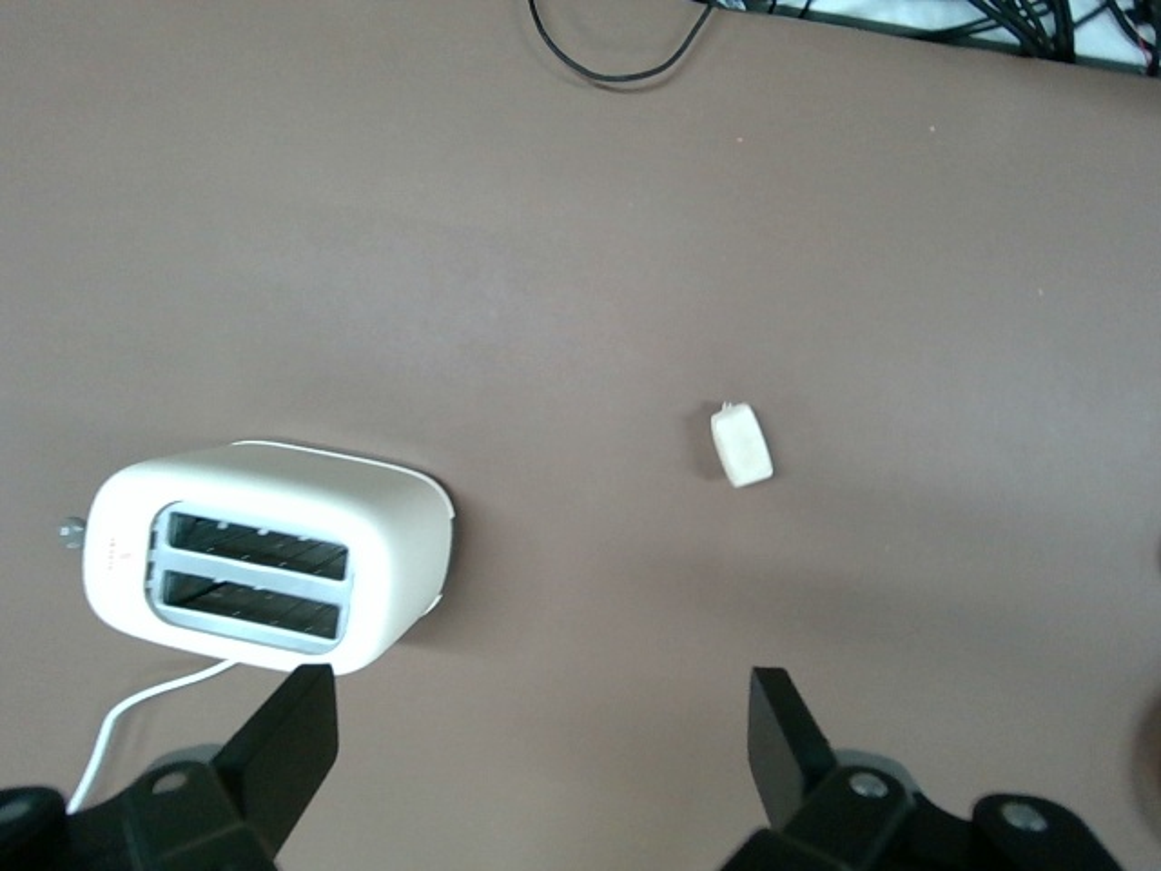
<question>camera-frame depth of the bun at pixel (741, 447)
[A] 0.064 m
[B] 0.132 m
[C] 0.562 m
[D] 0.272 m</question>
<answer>C</answer>
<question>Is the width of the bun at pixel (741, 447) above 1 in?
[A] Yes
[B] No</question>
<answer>A</answer>
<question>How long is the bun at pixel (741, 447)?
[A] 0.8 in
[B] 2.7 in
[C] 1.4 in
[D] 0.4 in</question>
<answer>B</answer>
